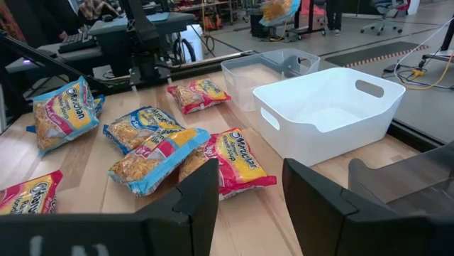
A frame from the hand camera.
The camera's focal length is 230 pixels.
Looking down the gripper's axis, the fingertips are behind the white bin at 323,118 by 316 mm.
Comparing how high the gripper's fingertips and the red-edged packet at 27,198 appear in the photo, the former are higher.
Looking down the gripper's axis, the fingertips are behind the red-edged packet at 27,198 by 139 mm.
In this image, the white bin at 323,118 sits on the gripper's right.
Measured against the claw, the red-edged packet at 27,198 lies left.
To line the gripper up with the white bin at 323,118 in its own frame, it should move 167 mm to the right and 78 mm down.
